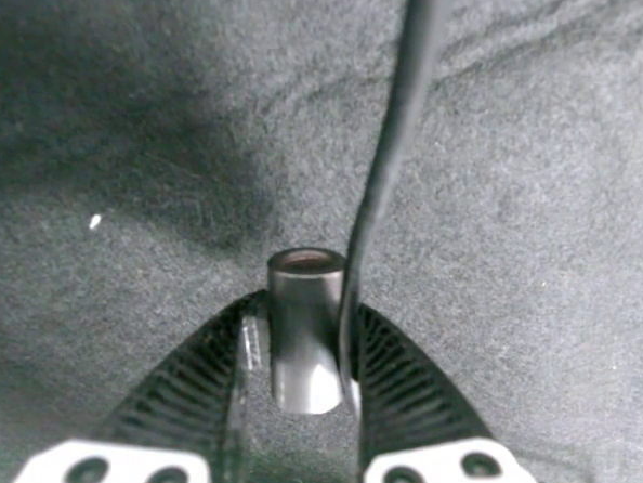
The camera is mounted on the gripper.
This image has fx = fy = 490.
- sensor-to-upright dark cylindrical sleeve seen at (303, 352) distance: 11.1 cm
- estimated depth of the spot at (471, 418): 8.7 cm
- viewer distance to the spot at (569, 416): 19.7 cm
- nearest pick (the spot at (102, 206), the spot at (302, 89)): The spot at (302, 89)
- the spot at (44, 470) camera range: 7.3 cm
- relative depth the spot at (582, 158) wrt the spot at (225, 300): -3.0 cm
